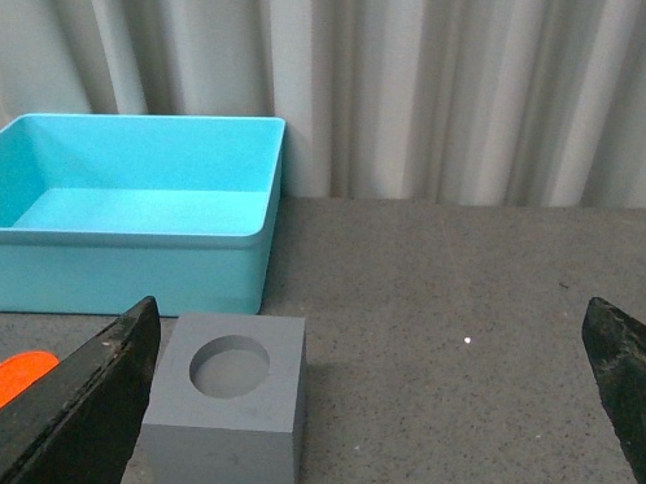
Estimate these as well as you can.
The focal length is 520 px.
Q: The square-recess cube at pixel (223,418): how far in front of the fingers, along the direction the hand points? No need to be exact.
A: 4 in more.
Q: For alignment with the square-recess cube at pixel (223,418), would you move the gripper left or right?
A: Should be left.
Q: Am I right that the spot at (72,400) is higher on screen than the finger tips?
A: No.
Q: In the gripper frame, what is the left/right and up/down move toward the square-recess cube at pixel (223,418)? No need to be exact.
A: It's 2 in to the left and 7 in down in the gripper's frame.
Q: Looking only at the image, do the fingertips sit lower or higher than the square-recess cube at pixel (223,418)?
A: The fingertips are higher in the image.
